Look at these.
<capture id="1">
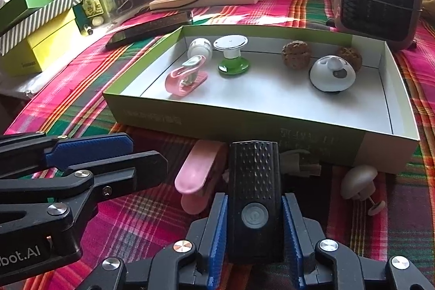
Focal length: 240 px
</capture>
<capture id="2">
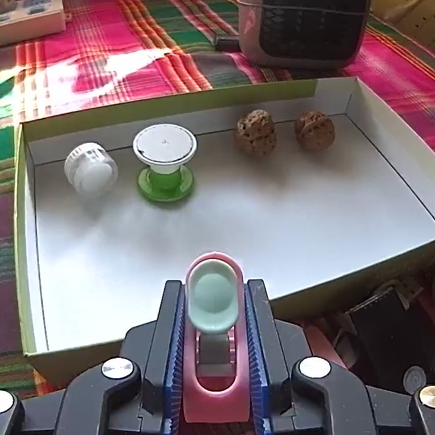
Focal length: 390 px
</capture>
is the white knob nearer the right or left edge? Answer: left
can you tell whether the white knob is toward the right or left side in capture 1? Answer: right
